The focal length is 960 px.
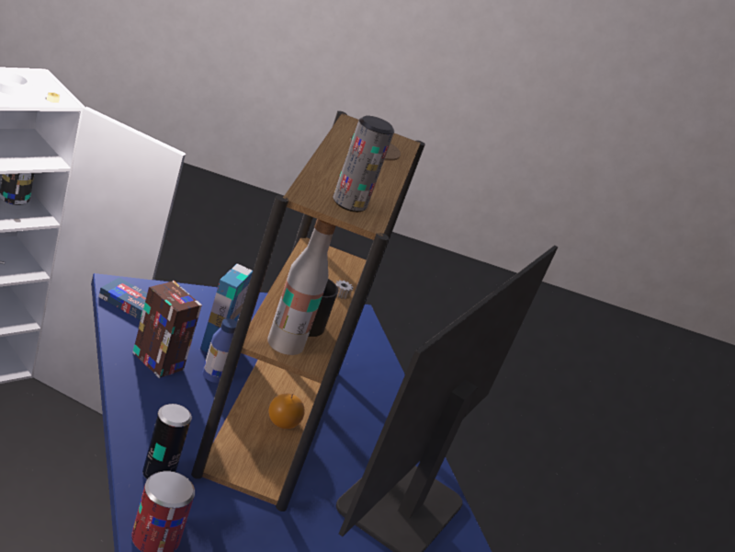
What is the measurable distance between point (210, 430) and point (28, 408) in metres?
1.525

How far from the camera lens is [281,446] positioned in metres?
1.728

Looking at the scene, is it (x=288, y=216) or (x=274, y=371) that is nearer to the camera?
(x=274, y=371)

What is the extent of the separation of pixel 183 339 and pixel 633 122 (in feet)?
10.263

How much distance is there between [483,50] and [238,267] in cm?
268.6

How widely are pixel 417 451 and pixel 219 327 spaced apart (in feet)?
1.704

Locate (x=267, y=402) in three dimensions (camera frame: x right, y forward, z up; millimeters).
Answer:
(-190, 1825, -241)

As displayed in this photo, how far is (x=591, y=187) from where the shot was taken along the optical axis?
4.535m

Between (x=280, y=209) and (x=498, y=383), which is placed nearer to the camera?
(x=280, y=209)

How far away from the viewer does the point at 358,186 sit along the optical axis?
137.5 cm

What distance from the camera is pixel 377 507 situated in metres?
1.672

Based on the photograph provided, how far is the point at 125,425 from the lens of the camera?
5.449 ft

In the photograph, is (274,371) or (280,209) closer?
(280,209)

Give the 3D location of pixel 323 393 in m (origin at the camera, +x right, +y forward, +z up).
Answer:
(-0.068, 1.485, -0.182)

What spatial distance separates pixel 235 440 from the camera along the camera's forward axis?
1704mm

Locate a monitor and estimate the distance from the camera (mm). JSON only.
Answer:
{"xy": [435, 419], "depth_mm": 1569}

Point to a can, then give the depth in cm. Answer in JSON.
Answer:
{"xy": [163, 512], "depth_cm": 139.1}

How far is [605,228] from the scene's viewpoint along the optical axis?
4627mm

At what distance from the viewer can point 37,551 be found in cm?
243.8
